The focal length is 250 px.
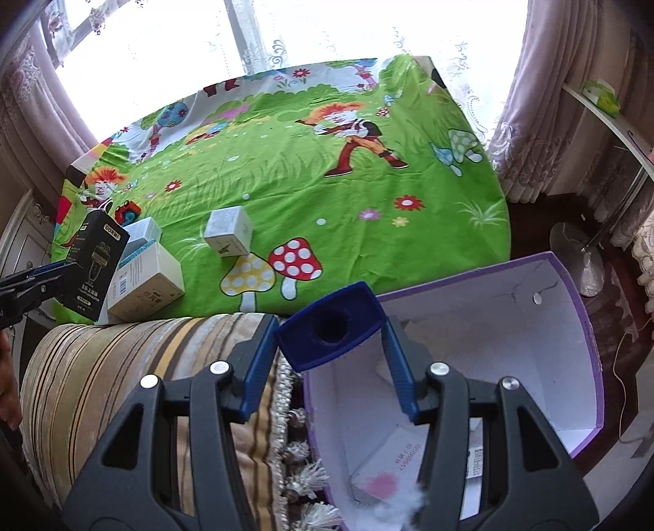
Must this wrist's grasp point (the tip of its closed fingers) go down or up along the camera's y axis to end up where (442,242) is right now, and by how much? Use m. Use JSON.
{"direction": "up", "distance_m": 0.049}

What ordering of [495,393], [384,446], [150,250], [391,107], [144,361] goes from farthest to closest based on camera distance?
1. [391,107]
2. [150,250]
3. [384,446]
4. [144,361]
5. [495,393]

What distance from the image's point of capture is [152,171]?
1.460ft

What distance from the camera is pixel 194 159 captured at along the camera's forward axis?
1.394 ft

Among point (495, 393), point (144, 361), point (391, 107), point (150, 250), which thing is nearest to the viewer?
point (495, 393)

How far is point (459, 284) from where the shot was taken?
0.23 meters

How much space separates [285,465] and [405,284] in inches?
7.41

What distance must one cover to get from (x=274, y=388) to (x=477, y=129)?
113.9 centimetres

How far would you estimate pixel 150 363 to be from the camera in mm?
147

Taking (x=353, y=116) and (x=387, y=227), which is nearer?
(x=387, y=227)

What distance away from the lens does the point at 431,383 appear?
0.07 metres

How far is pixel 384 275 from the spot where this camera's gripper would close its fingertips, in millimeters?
123

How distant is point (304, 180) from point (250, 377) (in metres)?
0.30

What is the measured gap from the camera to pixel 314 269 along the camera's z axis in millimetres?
256

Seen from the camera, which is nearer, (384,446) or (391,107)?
(384,446)

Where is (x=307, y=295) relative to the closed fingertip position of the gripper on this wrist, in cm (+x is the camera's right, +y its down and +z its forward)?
(-2.4, 0.3, 11.2)

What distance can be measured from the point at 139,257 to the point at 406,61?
0.55m

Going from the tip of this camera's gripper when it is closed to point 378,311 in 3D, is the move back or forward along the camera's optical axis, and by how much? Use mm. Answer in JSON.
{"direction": "back", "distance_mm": 20}

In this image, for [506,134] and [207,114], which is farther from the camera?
[506,134]

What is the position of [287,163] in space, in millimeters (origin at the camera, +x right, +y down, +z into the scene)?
(-65, -137, 362)

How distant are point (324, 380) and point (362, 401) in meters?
0.06

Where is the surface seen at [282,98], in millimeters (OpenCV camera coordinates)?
(-116, -373, 515)

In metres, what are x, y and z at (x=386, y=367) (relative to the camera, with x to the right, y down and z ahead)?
(0.065, 0.134, 0.271)

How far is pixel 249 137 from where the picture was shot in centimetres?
43.0

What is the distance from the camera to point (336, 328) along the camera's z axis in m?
0.11

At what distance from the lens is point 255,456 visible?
0.382 ft

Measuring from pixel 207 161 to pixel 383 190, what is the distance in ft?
1.07
